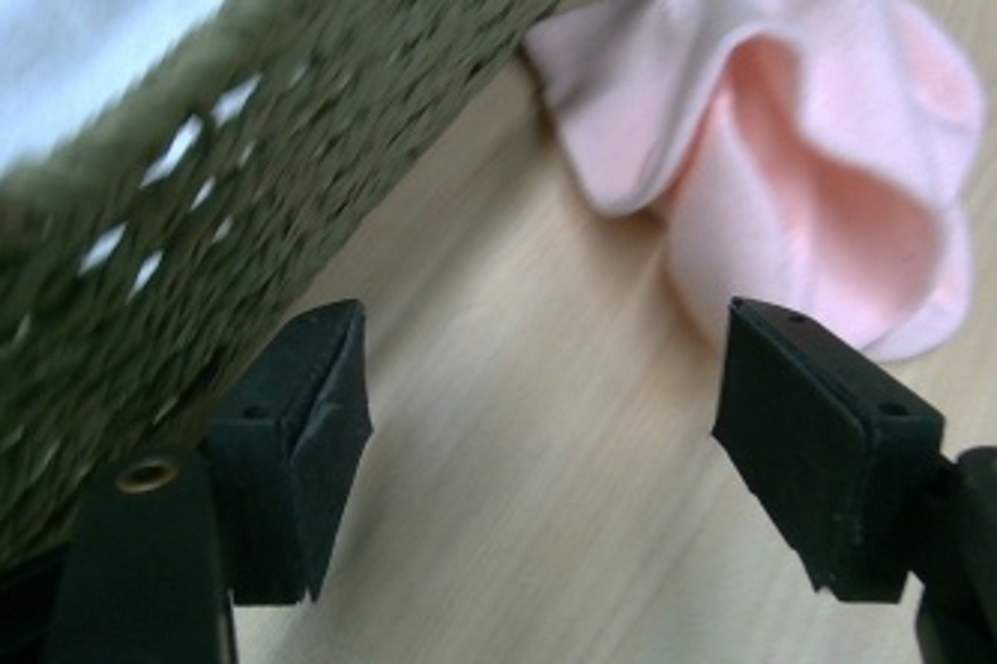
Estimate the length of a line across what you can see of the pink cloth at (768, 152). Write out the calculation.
Real size: about 10.1 cm
Endpoints: (570, 152), (974, 152)
Size in the image = 974 - 570 = 404 px
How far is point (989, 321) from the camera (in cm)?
16.1
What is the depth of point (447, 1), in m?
0.11
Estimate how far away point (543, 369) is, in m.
0.14
